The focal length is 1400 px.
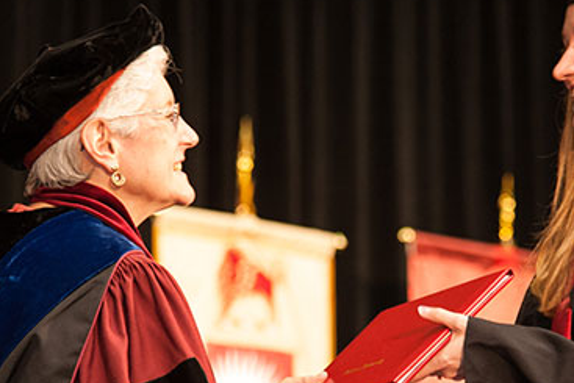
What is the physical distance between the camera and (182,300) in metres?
2.60

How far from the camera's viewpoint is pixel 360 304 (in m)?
6.82

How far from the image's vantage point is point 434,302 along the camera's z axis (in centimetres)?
284

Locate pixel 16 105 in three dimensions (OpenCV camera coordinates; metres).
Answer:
(-0.57, -0.18, 2.93)

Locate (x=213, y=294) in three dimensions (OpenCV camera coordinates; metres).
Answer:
(-0.31, 0.43, 5.79)

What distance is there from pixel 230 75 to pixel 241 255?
1.30 m

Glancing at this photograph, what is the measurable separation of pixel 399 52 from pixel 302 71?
0.54 meters

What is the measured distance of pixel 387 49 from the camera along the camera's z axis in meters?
7.36

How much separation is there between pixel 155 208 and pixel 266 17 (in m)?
4.13

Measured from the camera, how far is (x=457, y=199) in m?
7.42

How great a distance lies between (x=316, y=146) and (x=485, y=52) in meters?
1.25

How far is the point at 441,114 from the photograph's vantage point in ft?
24.5

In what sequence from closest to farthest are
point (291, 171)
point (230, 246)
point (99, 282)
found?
point (99, 282) → point (230, 246) → point (291, 171)

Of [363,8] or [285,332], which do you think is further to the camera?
[363,8]

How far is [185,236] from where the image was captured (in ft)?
19.0

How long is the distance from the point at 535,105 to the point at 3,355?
556 centimetres

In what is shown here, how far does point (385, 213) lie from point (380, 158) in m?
0.29

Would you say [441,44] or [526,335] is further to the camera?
[441,44]

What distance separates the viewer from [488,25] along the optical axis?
7.70 meters

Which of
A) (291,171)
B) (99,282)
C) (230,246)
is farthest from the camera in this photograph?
(291,171)

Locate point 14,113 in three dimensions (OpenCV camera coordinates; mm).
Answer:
(-569, -163, 2930)

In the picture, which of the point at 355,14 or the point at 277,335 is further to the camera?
the point at 355,14

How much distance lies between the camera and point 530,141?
7.63m
